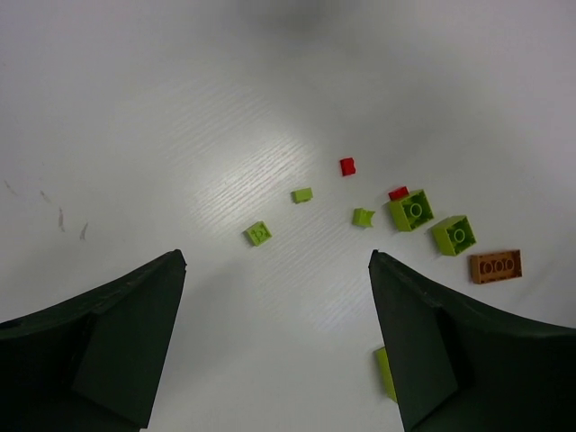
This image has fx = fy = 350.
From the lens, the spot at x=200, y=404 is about 11 inches away.
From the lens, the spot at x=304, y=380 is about 12 inches away.
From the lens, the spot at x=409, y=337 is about 4 inches away.
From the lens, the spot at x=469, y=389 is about 3 inches away.
